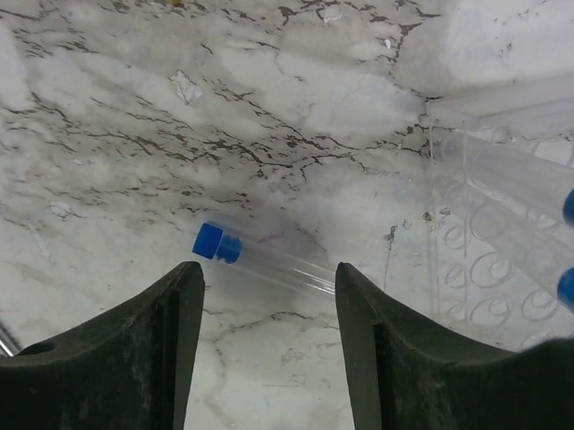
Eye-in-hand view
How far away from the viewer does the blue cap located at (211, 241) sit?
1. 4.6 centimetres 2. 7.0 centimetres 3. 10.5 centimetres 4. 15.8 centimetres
4
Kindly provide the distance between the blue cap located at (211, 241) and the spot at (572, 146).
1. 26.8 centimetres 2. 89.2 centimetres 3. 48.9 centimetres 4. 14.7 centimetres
4
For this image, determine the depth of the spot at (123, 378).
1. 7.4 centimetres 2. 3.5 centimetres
1
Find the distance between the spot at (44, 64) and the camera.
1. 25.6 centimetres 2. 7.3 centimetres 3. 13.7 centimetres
3
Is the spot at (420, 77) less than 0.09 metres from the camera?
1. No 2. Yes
1
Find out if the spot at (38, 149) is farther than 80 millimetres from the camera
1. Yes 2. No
1
